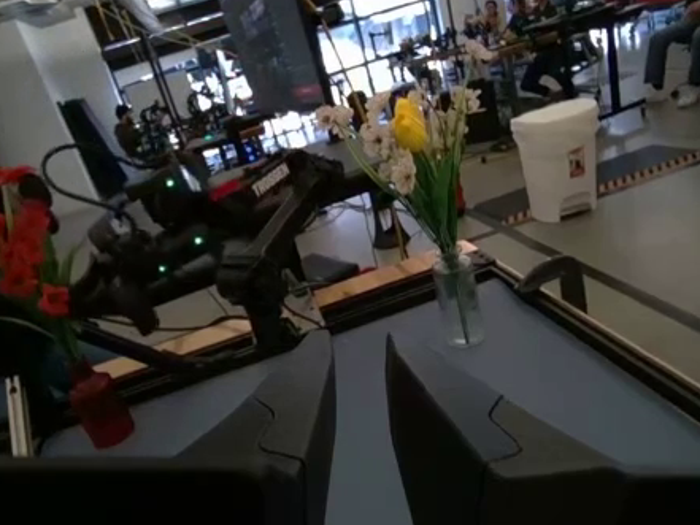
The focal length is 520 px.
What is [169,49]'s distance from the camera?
4.971 metres

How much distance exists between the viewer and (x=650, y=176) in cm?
339.6

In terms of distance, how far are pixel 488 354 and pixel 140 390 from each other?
1.678ft

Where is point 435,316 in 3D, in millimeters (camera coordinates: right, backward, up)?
(126, -783, -81)

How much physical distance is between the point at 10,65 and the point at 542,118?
4980 mm

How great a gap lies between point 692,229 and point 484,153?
244.8cm

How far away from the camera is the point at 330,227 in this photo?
3703 mm

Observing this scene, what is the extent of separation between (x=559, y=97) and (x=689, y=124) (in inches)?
41.76

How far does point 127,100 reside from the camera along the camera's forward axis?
5.036m

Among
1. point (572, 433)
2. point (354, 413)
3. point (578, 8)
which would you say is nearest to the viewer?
point (572, 433)

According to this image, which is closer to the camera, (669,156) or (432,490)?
(432,490)

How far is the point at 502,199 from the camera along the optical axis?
146.61 inches

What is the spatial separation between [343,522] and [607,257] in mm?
2503

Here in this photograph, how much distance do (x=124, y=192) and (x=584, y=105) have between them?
2.889 m

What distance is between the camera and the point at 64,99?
16.552ft

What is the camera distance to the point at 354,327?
81.3 cm

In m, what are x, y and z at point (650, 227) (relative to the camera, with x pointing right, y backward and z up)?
(1.556, -2.787, 0.182)

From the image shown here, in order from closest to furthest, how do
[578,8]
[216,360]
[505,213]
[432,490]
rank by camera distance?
[432,490]
[216,360]
[505,213]
[578,8]

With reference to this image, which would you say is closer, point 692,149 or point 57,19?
point 692,149

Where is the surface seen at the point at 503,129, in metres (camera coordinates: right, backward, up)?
(1.492, -5.152, 1.302)

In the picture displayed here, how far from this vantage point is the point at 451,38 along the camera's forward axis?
489.2cm

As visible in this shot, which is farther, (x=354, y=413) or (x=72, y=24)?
(x=72, y=24)

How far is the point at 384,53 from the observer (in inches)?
190.48
